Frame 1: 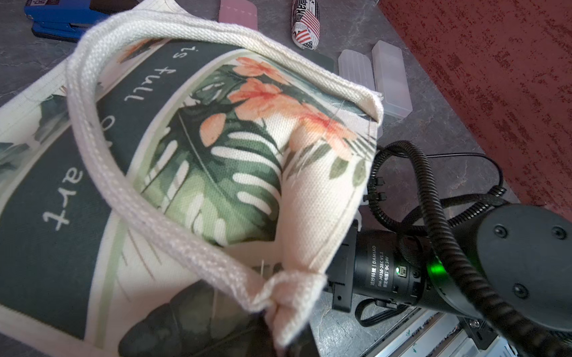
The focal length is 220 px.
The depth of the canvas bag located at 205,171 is 0.102m.
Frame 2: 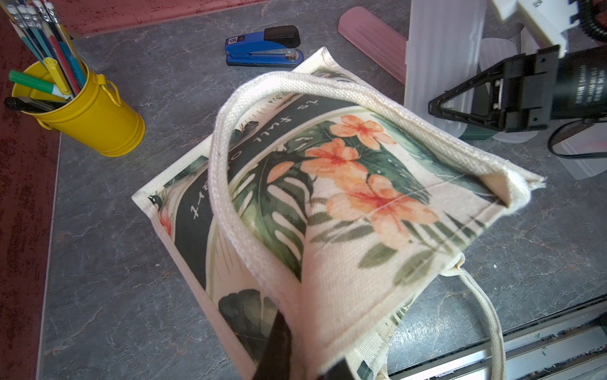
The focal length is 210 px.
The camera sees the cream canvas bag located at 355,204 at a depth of 0.093m.
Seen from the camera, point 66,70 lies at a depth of 0.270m.
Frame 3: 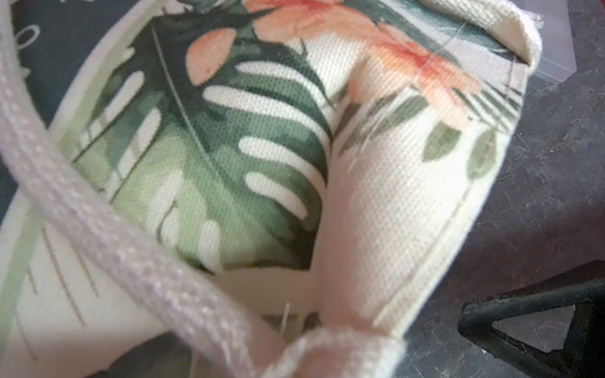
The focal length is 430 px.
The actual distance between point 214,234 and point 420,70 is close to 0.060m.
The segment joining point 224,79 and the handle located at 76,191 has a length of 0.041m.
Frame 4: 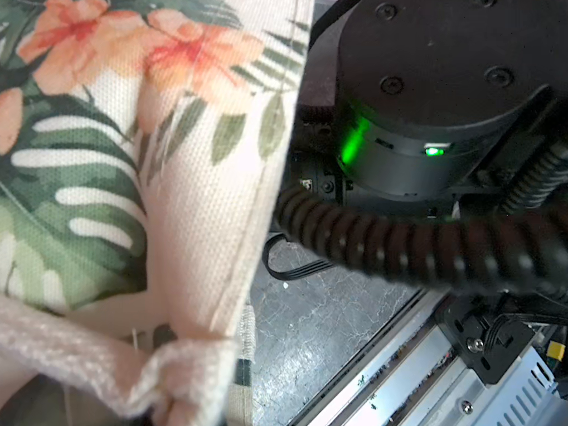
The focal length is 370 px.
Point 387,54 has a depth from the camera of 0.129m.
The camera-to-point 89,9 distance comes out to 0.100m.
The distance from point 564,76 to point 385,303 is 0.286m.
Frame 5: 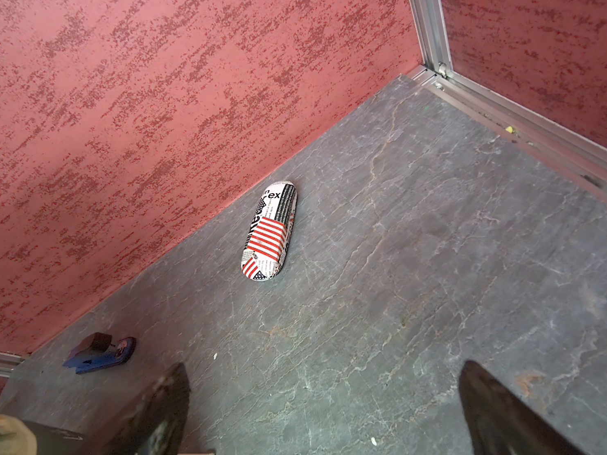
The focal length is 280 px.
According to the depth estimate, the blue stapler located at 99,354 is 0.475m from the camera.
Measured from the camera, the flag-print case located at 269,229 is 0.406m away.
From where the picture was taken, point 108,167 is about 0.499m away.
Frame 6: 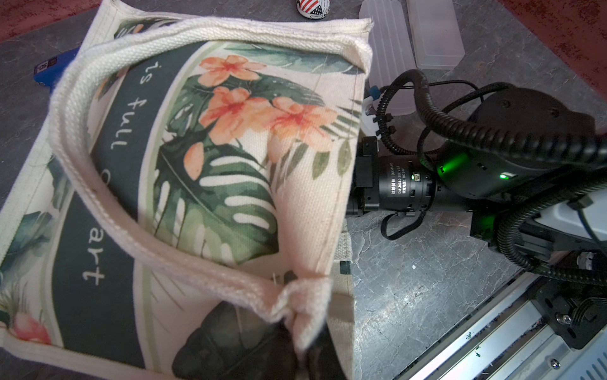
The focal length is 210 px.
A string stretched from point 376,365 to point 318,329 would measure 0.250m.
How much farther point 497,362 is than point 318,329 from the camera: 0.190m.
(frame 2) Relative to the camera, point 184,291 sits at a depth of 0.314m.
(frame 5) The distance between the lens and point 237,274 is 0.449m.
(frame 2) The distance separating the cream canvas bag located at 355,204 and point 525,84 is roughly 0.225m.
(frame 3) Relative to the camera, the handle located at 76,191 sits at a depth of 0.097m.
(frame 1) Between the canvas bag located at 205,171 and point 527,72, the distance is 0.741m.
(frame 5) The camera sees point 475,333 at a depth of 0.230m.
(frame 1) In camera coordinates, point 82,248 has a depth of 0.097m.
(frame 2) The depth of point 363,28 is 0.449m.
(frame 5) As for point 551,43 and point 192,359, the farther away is point 192,359.
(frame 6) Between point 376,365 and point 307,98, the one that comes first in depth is point 307,98.
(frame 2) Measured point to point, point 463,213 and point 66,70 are 0.437m apart.
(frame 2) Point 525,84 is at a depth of 0.192m.
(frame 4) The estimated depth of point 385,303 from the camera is 0.388m.
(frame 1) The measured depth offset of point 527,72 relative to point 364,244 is 0.319m.
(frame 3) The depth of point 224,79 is 0.106m.
